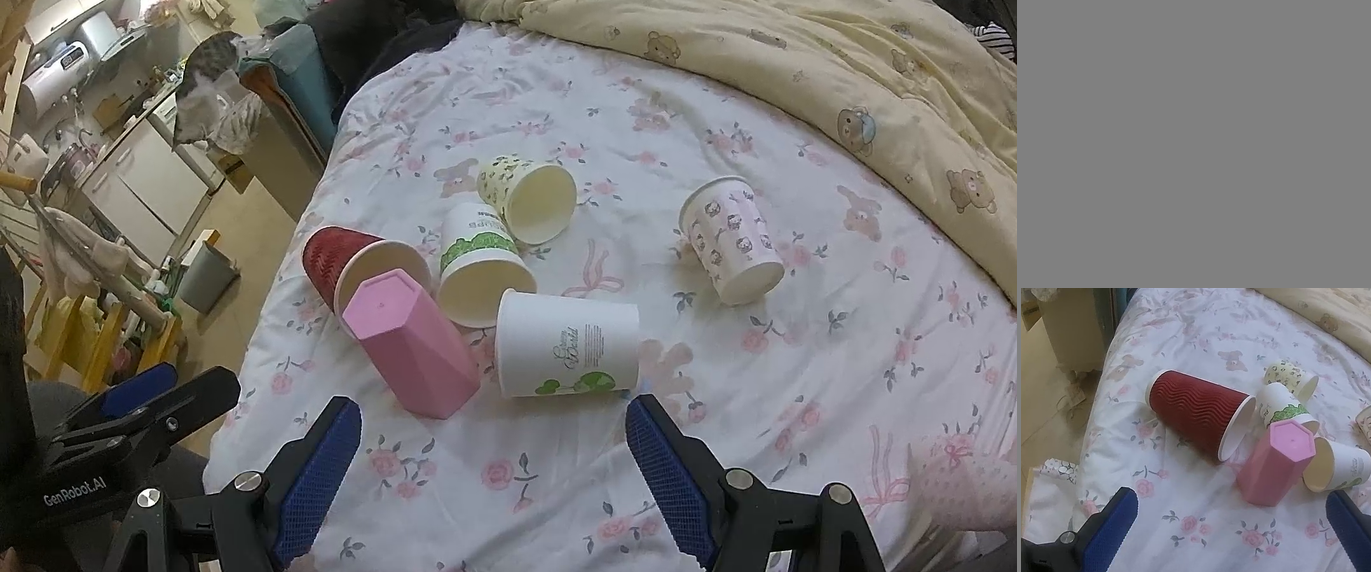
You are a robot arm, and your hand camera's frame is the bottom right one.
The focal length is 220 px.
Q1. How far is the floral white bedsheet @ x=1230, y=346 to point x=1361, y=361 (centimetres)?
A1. Around 35.2 cm, point to point.

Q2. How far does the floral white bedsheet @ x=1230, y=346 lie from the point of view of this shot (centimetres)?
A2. 42.5 cm or so.

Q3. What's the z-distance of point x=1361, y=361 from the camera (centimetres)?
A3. About 43.2 cm.

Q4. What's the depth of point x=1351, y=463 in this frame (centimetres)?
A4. It's roughly 21.9 cm from the lens.

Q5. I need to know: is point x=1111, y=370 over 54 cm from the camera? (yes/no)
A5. No

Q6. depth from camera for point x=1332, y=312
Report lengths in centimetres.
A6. Depth: 46.7 cm.

